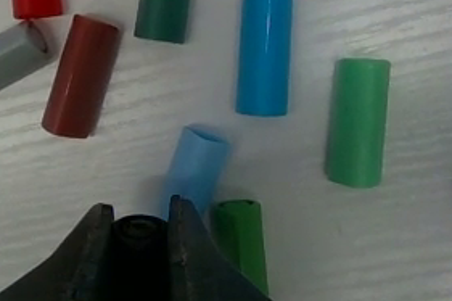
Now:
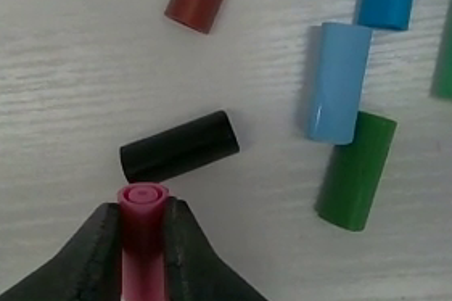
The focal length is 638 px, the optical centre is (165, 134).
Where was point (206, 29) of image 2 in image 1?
[85, 133]
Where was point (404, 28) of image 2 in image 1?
[284, 113]
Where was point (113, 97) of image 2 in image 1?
[7, 206]
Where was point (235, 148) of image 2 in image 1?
hidden
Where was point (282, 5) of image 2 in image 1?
[159, 101]
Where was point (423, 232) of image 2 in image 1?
out of view
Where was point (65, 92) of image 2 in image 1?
out of view
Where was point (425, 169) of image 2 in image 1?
[326, 255]
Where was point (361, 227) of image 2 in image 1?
out of view
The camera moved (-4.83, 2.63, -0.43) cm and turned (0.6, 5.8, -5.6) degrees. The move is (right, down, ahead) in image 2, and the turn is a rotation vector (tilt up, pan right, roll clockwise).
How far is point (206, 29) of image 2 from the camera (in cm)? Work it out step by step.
Match in image 1: (85, 133)
Lens distortion: small
With the camera's turn undone = (85, 133) rotated by (-0.6, -5.8, 5.6) degrees = (19, 129)
Disparity in x = 19 - 206 = -187 px
Pixels from centre = 19 - 165 = -146 px
Depth = (focal length * move right - pixels from centre * move ahead) / disparity = (638 * (-4.83) - (-146) * (-0.43)) / (-187) = (-3081.54 - 62.78) / (-187) = -3144.32 / (-187) = 16.8 cm
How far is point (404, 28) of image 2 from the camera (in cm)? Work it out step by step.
Match in image 1: (284, 113)
Lens distortion: small
With the camera's turn undone = (284, 113) rotated by (-0.6, -5.8, 5.6) degrees = (219, 128)
Disparity in x = 219 - 404 = -185 px
Pixels from centre = 219 - 165 = 54 px
Depth = (focal length * move right - pixels from centre * move ahead) / disparity = (638 * (-4.83) - 54 * (-0.43)) / (-185) = (-3081.54 - (-23.22)) / (-185) = -3058.32 / (-185) = 16.5 cm
